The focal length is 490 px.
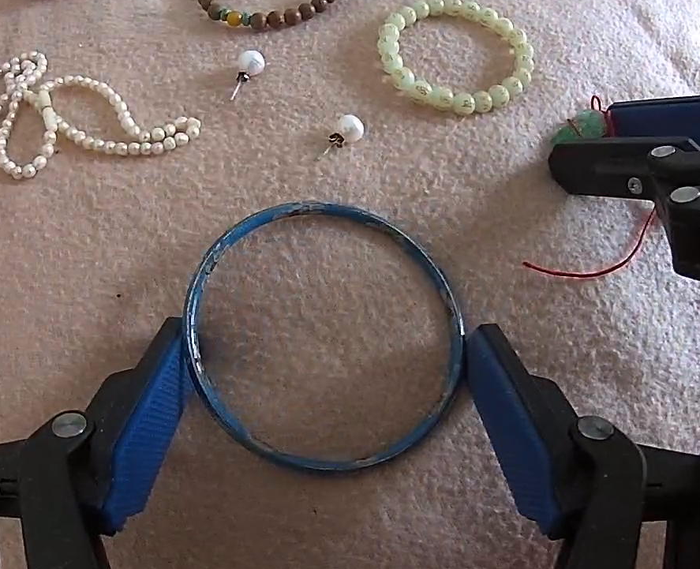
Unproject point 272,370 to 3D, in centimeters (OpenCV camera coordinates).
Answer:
(-1.8, 2.1, 11.6)

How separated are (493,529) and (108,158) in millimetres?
150

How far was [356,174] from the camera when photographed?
139 millimetres

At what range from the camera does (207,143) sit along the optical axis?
13.8cm

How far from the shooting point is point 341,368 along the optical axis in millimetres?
118

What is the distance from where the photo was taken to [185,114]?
142 mm

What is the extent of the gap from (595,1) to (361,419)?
0.737 feet

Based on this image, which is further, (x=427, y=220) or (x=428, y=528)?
(x=427, y=220)

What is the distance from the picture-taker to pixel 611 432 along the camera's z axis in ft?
0.248

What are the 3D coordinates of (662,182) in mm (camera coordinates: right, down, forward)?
(77, -22, 100)

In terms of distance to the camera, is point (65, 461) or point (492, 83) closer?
point (65, 461)

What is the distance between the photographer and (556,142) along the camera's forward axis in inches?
5.97

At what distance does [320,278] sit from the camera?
0.126m

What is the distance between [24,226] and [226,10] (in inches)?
4.18

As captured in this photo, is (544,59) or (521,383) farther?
(544,59)

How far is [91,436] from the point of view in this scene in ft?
0.235

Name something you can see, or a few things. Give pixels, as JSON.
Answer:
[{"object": "blue bangle", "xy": [200, 275]}]

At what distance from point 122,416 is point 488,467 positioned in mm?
84
